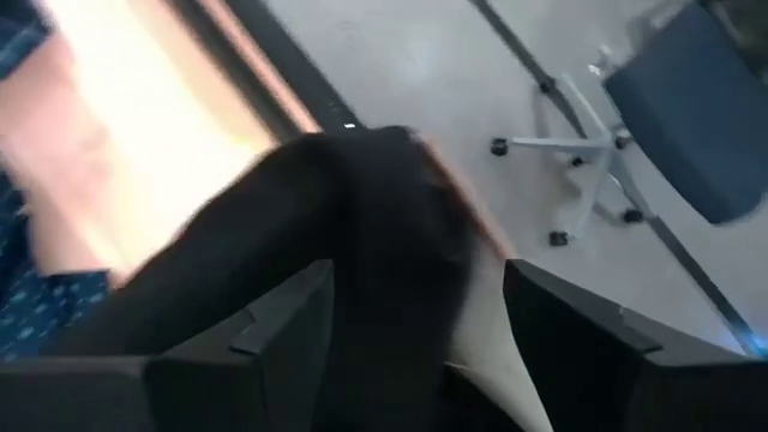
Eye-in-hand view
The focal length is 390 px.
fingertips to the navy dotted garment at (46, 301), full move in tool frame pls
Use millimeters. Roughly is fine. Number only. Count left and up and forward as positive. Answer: (233, -87, 122)
